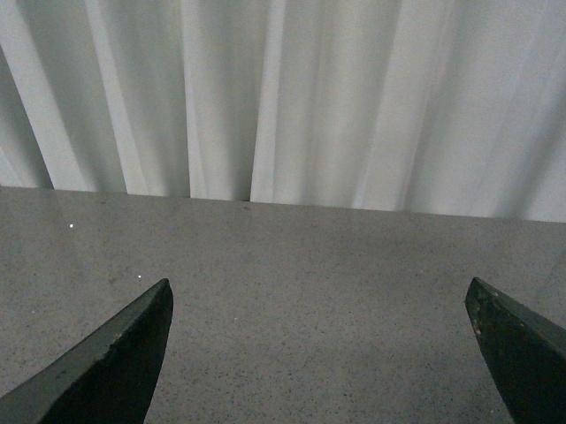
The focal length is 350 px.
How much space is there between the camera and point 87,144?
0.692 meters

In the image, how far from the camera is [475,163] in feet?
2.048

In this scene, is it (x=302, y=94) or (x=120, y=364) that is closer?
(x=120, y=364)

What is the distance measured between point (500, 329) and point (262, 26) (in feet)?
1.923

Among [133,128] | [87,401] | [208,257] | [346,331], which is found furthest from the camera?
[133,128]

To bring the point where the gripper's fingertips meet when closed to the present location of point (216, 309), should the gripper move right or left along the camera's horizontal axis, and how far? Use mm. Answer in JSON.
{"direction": "left", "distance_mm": 96}

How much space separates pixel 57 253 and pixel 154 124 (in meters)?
0.276

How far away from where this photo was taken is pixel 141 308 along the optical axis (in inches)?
3.27

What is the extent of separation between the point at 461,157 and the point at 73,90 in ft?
2.316

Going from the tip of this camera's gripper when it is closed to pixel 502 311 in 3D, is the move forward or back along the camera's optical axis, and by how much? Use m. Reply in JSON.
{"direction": "back", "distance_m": 0.017}

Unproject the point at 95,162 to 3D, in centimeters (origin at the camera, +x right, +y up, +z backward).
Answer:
(-38.3, 11.1, -72.0)

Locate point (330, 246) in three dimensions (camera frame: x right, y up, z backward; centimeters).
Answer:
(8.0, -4.8, -59.0)

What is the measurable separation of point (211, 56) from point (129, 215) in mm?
323

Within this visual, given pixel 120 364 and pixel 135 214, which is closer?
pixel 120 364

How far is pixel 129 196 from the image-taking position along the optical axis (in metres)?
0.726

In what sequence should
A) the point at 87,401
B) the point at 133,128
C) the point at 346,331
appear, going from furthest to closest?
1. the point at 133,128
2. the point at 346,331
3. the point at 87,401

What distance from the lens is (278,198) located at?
0.707m

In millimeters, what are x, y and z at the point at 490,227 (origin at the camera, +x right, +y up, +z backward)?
(386, -19, -651)

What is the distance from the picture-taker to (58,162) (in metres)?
0.703

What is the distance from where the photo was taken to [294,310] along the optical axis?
0.465 meters

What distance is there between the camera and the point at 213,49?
553 mm

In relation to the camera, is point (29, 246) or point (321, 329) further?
point (29, 246)

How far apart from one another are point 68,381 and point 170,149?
0.680 metres

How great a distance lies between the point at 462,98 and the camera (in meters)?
0.569

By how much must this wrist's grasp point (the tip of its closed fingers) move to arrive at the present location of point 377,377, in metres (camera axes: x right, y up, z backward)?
(0.094, -0.154, -0.281)

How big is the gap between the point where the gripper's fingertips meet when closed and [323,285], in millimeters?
415
